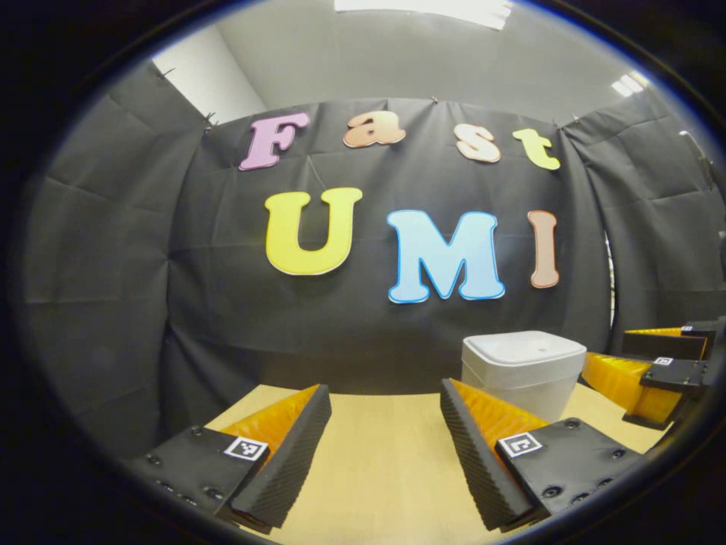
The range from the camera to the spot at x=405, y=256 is 76.8 centimeters.
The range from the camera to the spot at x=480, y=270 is 75.3 centimeters.
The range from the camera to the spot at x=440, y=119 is 80.4 centimeters.
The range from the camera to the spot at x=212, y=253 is 78.1 centimeters.
